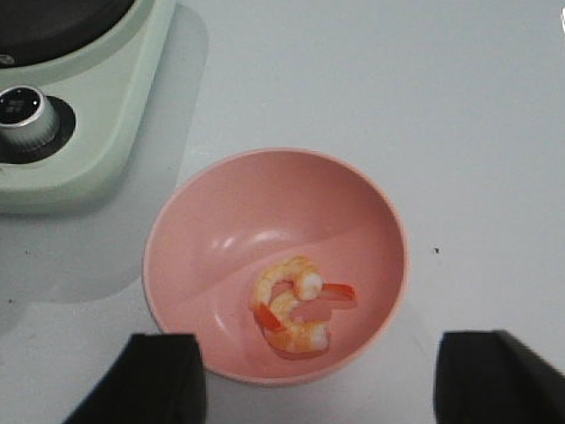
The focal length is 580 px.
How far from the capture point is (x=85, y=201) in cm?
34.8

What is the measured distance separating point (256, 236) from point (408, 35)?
219mm

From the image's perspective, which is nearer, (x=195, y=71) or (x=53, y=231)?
(x=53, y=231)

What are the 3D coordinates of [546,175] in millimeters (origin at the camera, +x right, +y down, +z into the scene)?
(173, -24, 377)

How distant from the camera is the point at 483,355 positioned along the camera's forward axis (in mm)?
99

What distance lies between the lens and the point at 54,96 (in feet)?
1.188

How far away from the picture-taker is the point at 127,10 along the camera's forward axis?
0.394 metres

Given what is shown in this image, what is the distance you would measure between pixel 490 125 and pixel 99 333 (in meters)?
0.286

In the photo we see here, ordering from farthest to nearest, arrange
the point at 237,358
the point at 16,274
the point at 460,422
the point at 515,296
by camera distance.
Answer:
the point at 16,274, the point at 515,296, the point at 237,358, the point at 460,422

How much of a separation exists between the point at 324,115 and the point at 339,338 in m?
0.172

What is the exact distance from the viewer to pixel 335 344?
0.308 metres

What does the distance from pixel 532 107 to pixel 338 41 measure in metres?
0.153

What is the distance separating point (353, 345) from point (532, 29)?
0.312 m

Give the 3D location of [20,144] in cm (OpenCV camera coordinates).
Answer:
(-14.3, -3.7, 33.3)

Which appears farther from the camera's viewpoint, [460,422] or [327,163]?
[327,163]

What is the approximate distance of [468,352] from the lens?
100 millimetres

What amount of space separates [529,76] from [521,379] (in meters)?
0.386

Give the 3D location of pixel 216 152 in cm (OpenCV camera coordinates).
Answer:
(-4.5, -4.1, 40.5)

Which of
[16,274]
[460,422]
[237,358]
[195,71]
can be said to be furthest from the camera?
[195,71]

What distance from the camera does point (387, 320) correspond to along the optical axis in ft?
0.875

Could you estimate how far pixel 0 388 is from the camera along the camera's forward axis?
326 mm

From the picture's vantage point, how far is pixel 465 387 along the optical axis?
3.64 inches

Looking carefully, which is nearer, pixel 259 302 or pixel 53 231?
pixel 259 302
